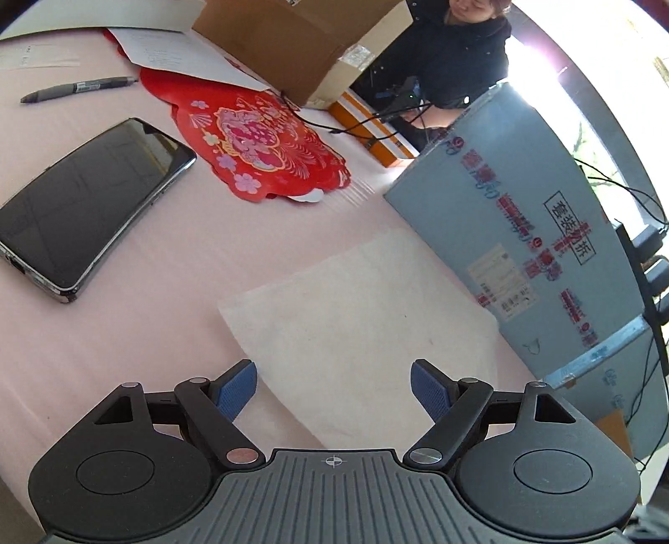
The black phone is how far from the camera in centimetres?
13.7
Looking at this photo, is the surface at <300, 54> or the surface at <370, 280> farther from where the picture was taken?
surface at <300, 54>
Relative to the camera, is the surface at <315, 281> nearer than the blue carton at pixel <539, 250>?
yes
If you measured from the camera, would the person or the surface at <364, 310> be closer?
surface at <364, 310>
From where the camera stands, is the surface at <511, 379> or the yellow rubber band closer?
not visible
